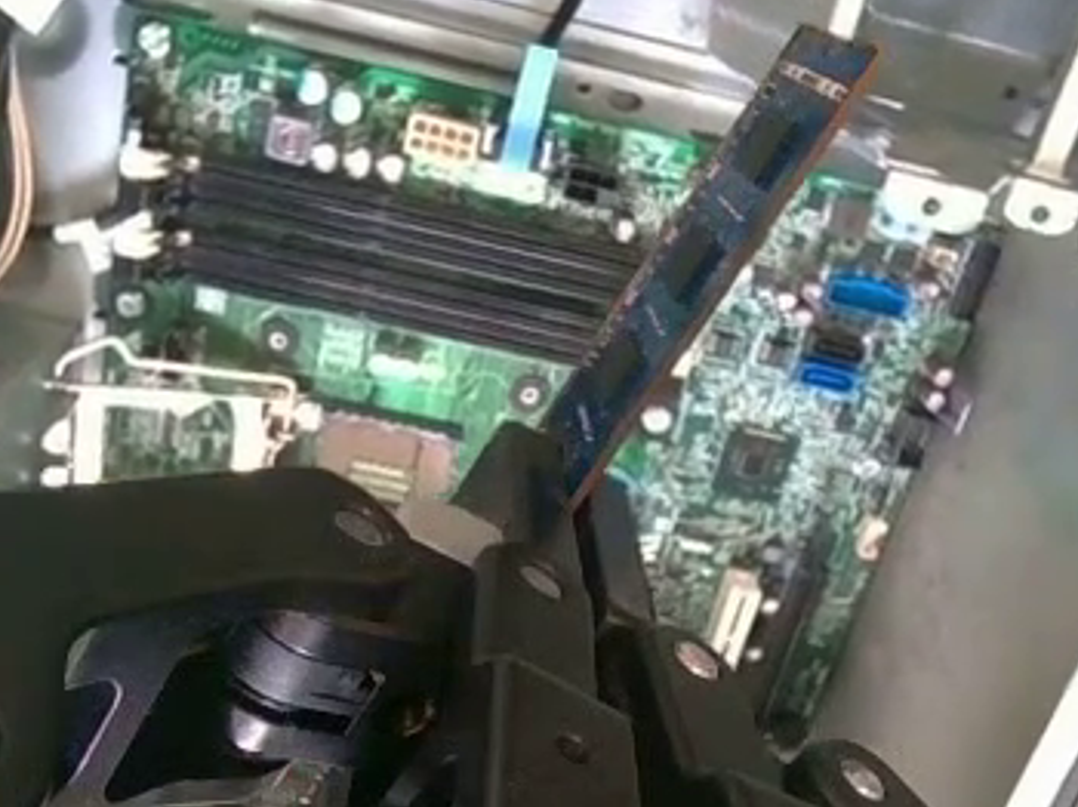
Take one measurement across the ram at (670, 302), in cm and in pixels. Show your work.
Physical size: about 5.8 cm
Edges: (564, 464), (843, 39)
Apparent size = sqrt((843 - 564)^2 + (464 - 39)^2) = 508 px
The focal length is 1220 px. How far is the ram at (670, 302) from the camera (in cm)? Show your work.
Depth = focal length * physical size / apparent size = 1220 * 5.8 / 508 = 13.9 cm
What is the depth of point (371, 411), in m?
0.363
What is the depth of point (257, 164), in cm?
32.8
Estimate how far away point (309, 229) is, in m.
0.334
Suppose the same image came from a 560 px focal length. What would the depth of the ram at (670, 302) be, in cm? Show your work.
Depth = focal length * physical size / apparent size = 560 * 5.8 / 508 = 6.4 cm
